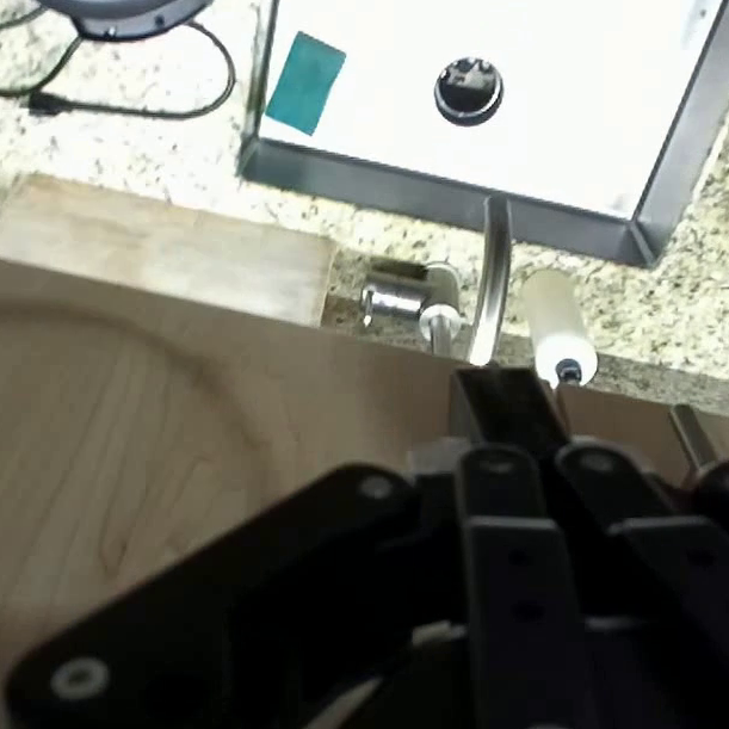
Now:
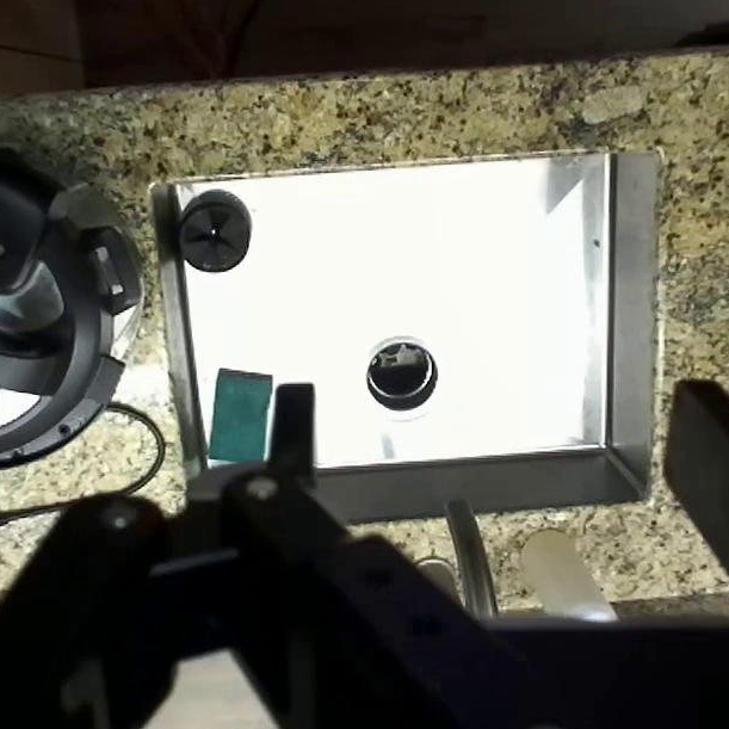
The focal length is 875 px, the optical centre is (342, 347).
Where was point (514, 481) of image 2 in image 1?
[539, 222]
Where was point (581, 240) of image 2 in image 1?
[690, 5]
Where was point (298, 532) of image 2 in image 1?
on the gripper
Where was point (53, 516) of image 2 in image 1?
[114, 118]
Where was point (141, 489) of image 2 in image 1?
[201, 118]
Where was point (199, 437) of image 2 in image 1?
[261, 90]
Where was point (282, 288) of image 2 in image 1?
out of view
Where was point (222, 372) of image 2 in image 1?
[300, 35]
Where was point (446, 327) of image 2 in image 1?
[524, 60]
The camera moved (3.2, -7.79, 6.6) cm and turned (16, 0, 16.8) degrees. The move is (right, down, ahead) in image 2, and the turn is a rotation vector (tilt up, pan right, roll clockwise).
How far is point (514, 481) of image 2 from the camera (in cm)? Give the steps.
Match in image 1: (539, 222)
Lens distortion: small
Without the rotation = (539, 222) rotated by (-16, 0, -16.8) degrees = (529, 413)
Shift in y = 413 - 481 = -68 px
Pixels from centre = 413 - 347 = 66 px
Depth = (focal length · move down - pixels from centre · move ahead) / shift = (875 · (-7.79) - 66 · 6.6) / (-68) = (-6816.25 - 435.6) / (-68) = -7251.85 / (-68) = 106.6 cm
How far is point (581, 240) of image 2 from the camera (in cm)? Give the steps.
Match in image 1: (690, 5)
Lens distortion: small
Without the rotation = (690, 5) rotated by (-16, 0, -16.8) degrees = (592, 185)
Shift in y = 185 - 240 = -55 px
Pixels from centre = 185 - 347 = -162 px
Depth = (focal length · move down - pixels from centre · move ahead) / shift = (875 · (-7.79) - (-162) · 6.6) / (-55) = (-6816.25 - (-1069.2)) / (-55) = -5747.05 / (-55) = 104.5 cm
